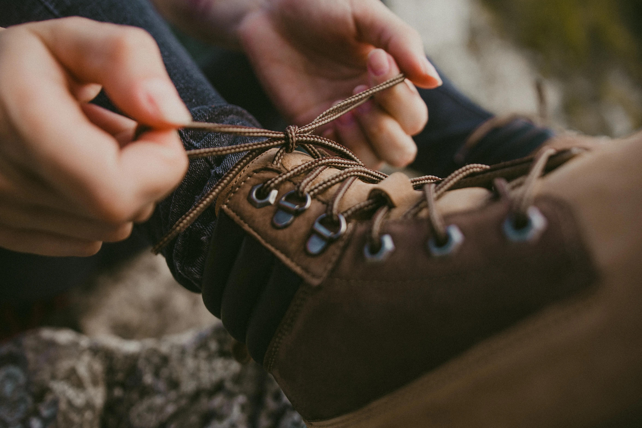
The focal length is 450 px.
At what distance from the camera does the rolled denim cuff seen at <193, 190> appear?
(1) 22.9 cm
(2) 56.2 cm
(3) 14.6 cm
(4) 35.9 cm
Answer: (1) 22.9 cm
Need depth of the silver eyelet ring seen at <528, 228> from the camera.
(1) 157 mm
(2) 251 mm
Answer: (1) 157 mm
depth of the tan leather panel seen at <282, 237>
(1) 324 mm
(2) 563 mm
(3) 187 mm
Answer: (3) 187 mm
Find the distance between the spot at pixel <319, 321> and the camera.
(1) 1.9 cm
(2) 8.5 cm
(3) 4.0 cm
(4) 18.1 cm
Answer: (4) 18.1 cm
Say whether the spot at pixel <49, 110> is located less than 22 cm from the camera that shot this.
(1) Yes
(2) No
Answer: (1) Yes
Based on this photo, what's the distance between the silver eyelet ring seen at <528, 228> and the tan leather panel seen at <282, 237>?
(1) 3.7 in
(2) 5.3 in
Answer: (1) 3.7 in
